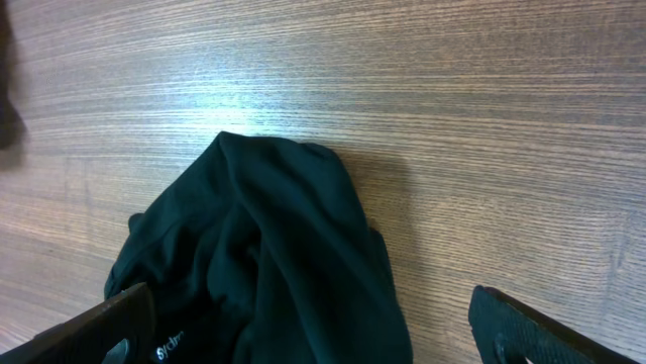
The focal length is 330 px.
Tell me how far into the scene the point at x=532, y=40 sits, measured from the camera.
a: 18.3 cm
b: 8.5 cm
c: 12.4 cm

a: 18.3 cm

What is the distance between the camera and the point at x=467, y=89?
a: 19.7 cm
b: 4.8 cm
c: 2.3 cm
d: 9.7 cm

a: 19.7 cm

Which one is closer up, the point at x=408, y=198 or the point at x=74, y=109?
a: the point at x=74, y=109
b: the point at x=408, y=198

b: the point at x=408, y=198

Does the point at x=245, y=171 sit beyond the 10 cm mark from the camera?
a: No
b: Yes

b: Yes

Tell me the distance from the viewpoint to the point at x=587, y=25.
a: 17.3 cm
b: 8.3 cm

a: 17.3 cm

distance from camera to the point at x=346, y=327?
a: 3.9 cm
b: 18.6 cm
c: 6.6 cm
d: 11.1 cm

b: 18.6 cm

